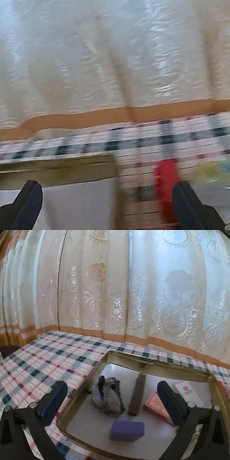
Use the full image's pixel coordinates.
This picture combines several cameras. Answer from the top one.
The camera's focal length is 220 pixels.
measured depth of the spot at (176, 54) (cm)	33.0
the spot at (5, 194) distance from viewpoint (cm)	26.0
camera depth of the spot at (74, 119) (cm)	40.4
front-most of the spot at (194, 153), the spot at (127, 222)	spot at (127, 222)
